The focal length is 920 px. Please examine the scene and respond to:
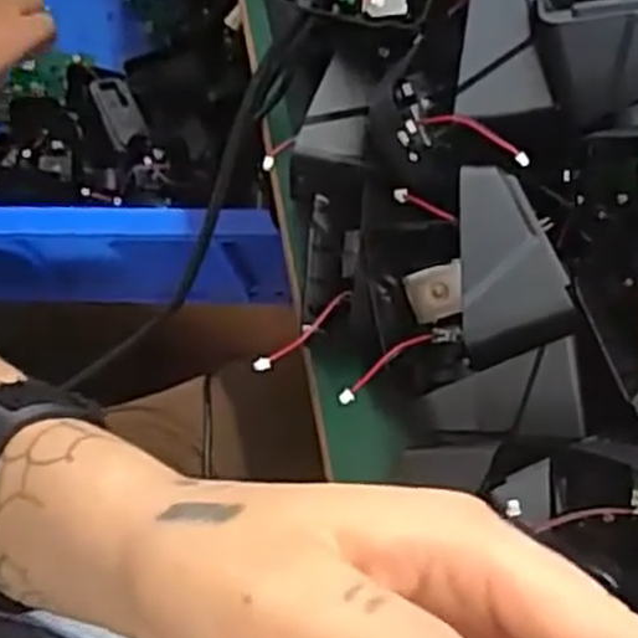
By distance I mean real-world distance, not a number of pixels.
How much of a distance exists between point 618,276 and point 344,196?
121mm

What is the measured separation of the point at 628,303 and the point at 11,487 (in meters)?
0.20

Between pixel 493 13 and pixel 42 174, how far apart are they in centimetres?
50.9

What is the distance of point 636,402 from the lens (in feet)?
0.97

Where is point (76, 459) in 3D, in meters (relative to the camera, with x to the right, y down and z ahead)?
(-0.063, 0.038, 0.254)

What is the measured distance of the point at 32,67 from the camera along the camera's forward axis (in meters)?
0.85

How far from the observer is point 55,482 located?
9.93 inches

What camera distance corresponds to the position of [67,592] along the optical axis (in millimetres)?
261

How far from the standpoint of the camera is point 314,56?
412 millimetres

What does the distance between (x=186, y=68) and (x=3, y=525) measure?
55.7 cm

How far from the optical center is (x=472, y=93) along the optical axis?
329 mm

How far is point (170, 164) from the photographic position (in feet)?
2.29

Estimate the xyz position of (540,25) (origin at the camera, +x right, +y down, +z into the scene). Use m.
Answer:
(0.077, -0.101, 0.316)

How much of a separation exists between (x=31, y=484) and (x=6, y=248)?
48.2 cm

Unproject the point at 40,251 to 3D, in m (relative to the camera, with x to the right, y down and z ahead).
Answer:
(-0.200, -0.048, 0.713)

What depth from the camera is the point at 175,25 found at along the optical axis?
0.85 meters

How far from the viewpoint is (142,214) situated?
24.85 inches
